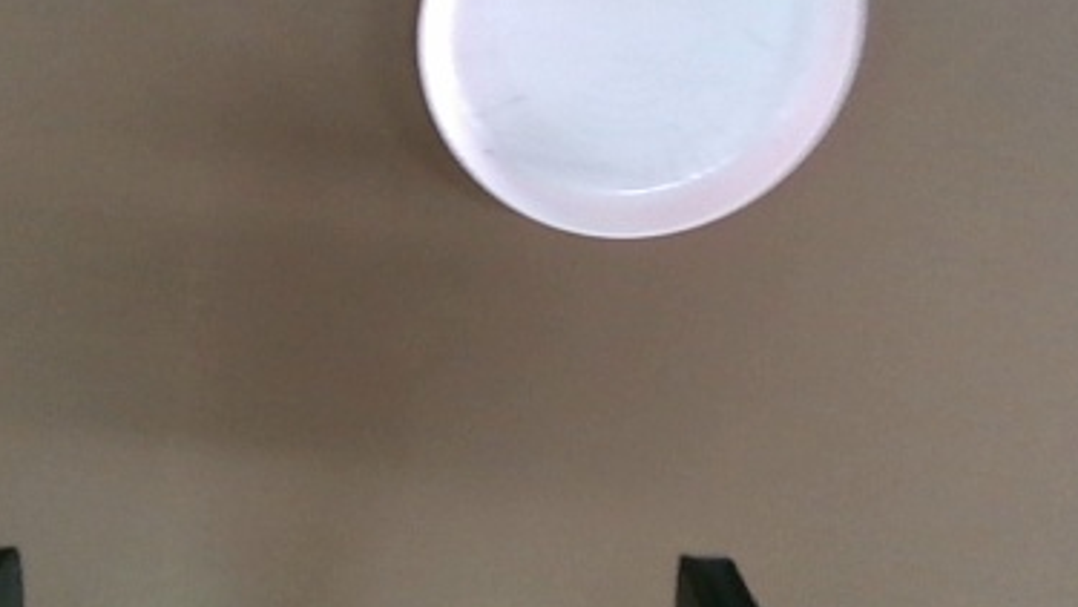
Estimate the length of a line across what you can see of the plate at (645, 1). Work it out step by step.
Physical size ~ 18.6 cm
Edges: (421, 24), (863, 24)
Size in pixels = 863 - 421 = 442 px
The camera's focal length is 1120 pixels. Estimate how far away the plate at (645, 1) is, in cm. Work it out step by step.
Depth = focal length * physical size / size in pixels = 1120 * 18.6 / 442 = 47.1 cm
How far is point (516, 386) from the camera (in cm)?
55.5
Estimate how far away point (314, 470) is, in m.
0.570
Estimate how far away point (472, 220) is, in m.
0.518
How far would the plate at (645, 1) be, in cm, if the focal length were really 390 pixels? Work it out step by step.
Depth = focal length * physical size / size in pixels = 390 * 18.6 / 442 = 16.4 cm
